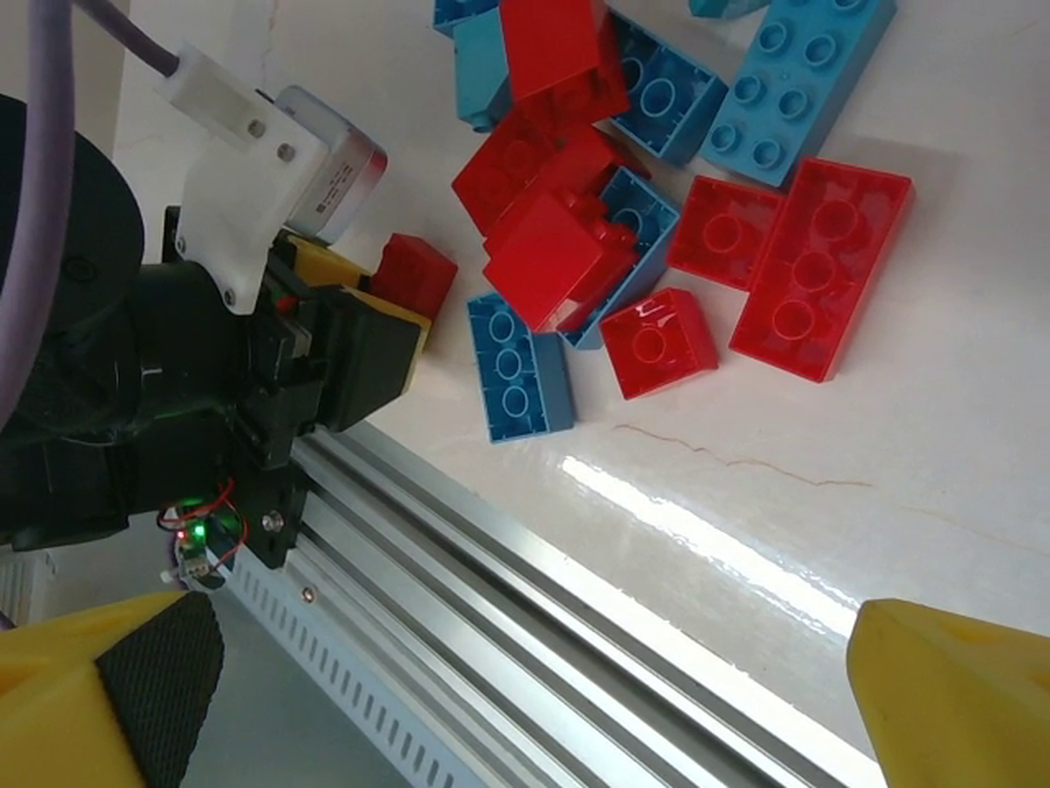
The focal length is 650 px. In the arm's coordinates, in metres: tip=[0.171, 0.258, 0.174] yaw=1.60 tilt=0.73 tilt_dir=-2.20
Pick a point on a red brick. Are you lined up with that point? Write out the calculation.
Red brick: pixel (414, 271)
Spot straight below the gripper: (797, 473)
Gap right in the picture ≈ -0.168 m
Gap up in the picture ≈ 0.082 m
Picture right, in the arm's axes = (cos(yaw), sin(yaw)) = (cos(1.60), sin(1.60)) = (-0.029, 1.000)
Picture up, in the arm's axes = (-sin(yaw), cos(yaw)) = (-1.000, -0.029)
Move = gap right * picture right + gap up * picture up = -0.168 * (-0.029, 1.000) + 0.082 * (-1.000, -0.029) = (-0.077, -0.170) m
Target = tip + move = (0.171, 0.258) + (-0.077, -0.170) = (0.094, 0.088) m
Length of the move = sqrt((-0.077)^2 + (-0.170)^2) = 0.187 m
Lined up (within 0.02 m)? 0.187 >= 0.02, so no
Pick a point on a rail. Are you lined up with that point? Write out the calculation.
Rail: pixel (493, 608)
Spot straight below the gripper: (797, 473)
Gap right in the picture ≈ -0.139 m
Gap up in the picture ≈ -0.081 m
Picture right, in the arm's axes = (cos(yaw), sin(yaw)) = (cos(1.60), sin(1.60)) = (-0.029, 1.000)
Picture up, in the arm's axes = (-sin(yaw), cos(yaw)) = (-1.000, -0.029)
Move = gap right * picture right + gap up * picture up = -0.139 * (-0.029, 1.000) + (-0.081) * (-1.000, -0.029) = (0.085, -0.137) m
Target = tip + move = (0.171, 0.258) + (0.085, -0.137) = (0.256, 0.121) m
Length of the move = sqrt(0.085^2 + (-0.137)^2) = 0.161 m
Lined up (within 0.02 m)? 0.161 >= 0.02, so no
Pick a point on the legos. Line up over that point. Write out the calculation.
Legos: pixel (657, 197)
Spot straight below the gripper: (797, 473)
Gap right in the picture ≈ -0.043 m
Gap up in the picture ≈ 0.097 m
Picture right, in the arm's axes = (cos(yaw), sin(yaw)) = (cos(1.60), sin(1.60)) = (-0.029, 1.000)
Picture up, in the arm's axes = (-sin(yaw), cos(yaw)) = (-1.000, -0.029)
Move = gap right * picture right + gap up * picture up = -0.043 * (-0.029, 1.000) + 0.097 * (-1.000, -0.029) = (-0.096, -0.046) m
Target = tip + move = (0.171, 0.258) + (-0.096, -0.046) = (0.075, 0.212) m
Length of the move = sqrt((-0.096)^2 + (-0.046)^2) = 0.106 m
Lined up to begin with (within 0.02 m)? 0.106 >= 0.02, so no
